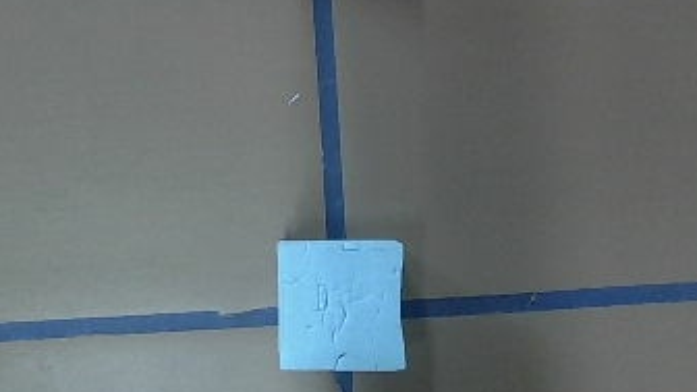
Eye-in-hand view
(1) Wider than 3 centimeters? I mean the blue block at (339, 289). (Y/N)
Solution: Y.
(2) Give me the depth of the blue block at (339, 289).
Solution: 45 centimeters.
